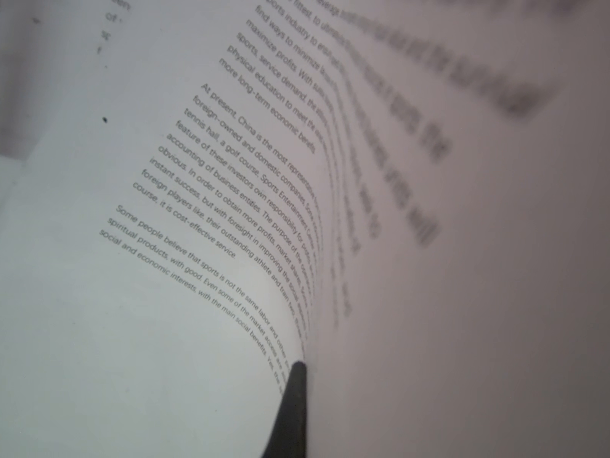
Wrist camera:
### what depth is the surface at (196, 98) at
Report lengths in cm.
11.4

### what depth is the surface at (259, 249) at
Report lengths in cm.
13.2

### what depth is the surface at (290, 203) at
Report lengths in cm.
12.7

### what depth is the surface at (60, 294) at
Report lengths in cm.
11.5

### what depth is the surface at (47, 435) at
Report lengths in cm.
12.7

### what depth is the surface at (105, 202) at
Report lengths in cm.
11.5

